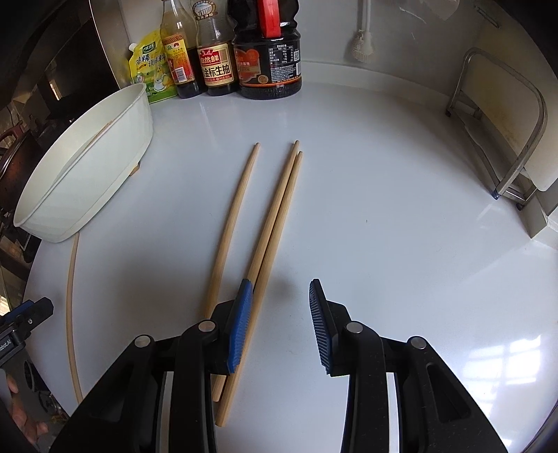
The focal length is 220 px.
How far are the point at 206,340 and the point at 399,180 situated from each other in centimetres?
20.7

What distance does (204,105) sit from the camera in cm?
28.8

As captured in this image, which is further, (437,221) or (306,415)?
(437,221)

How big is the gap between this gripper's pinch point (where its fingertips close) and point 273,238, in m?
0.05

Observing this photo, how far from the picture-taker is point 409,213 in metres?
0.17

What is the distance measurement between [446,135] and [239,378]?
0.39 meters

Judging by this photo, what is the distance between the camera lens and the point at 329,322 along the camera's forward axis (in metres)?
0.08

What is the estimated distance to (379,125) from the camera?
232 millimetres

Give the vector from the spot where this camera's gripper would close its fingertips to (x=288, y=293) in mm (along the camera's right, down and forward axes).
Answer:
(4, 1, 11)

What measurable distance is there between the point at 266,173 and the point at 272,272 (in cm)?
9.6

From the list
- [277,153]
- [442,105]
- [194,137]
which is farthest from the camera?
[442,105]

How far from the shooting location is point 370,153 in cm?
20.4

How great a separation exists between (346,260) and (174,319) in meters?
0.13

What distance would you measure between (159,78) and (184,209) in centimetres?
36.6

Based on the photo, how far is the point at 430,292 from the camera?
0.13m

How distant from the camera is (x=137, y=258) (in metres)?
0.16

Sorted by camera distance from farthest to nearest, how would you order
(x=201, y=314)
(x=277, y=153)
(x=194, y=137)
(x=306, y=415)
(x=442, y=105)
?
(x=442, y=105), (x=194, y=137), (x=277, y=153), (x=201, y=314), (x=306, y=415)

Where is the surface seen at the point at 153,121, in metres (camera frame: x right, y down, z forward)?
(-0.222, -0.205, 0.288)

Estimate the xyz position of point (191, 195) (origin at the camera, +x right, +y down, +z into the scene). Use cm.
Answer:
(-8.4, -4.0, 18.8)

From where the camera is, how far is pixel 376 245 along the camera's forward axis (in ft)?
0.50

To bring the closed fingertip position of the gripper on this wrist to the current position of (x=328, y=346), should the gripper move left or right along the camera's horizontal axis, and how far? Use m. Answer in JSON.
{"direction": "right", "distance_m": 0.017}

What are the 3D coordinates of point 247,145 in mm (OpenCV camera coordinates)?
(-37, -102, 219)

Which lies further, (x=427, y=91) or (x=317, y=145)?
(x=427, y=91)

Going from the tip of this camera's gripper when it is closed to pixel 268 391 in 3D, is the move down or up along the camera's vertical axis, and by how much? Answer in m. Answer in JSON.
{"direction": "down", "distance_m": 0.060}

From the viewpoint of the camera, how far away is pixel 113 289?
146mm

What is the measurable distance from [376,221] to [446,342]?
0.12 m
